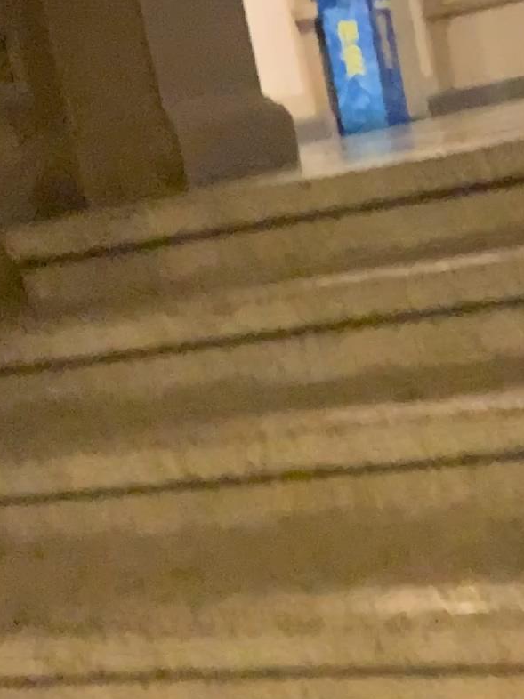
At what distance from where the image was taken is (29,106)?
3.16m

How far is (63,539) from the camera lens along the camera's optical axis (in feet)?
6.80

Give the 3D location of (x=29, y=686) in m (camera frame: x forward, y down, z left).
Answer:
(1.93, 0.46, 0.31)

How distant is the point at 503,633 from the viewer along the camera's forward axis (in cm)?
156

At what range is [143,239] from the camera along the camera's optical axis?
2831 mm

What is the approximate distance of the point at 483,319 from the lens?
218cm

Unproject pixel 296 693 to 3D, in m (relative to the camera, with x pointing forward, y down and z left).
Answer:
(1.73, 0.42, -0.04)

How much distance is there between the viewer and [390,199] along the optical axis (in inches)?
102

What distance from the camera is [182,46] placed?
3.30 m

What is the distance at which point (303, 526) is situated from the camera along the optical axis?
190cm

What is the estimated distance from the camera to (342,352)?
2.27 meters

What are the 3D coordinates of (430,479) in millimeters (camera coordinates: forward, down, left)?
(1918, 177, -228)
